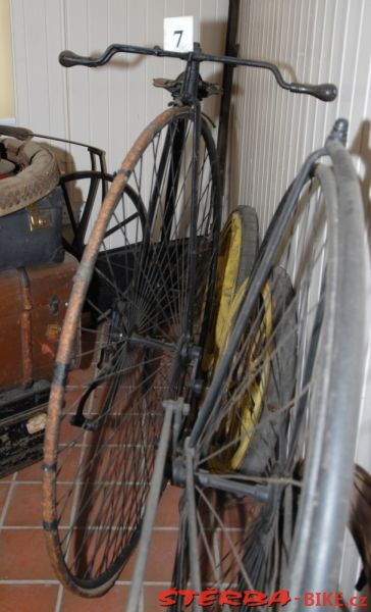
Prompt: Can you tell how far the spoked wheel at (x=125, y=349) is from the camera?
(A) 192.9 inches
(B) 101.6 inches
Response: B

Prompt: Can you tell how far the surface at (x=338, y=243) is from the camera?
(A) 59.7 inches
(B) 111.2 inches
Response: A

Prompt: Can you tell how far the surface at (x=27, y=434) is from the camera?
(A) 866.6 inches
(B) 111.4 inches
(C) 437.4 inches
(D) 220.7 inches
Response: B

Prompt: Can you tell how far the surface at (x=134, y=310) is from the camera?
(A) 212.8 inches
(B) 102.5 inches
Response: B

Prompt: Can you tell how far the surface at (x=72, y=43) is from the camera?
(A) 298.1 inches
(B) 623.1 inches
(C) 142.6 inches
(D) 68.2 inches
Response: C

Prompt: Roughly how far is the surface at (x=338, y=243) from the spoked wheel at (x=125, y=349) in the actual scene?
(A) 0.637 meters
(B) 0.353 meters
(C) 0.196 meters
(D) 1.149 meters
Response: D

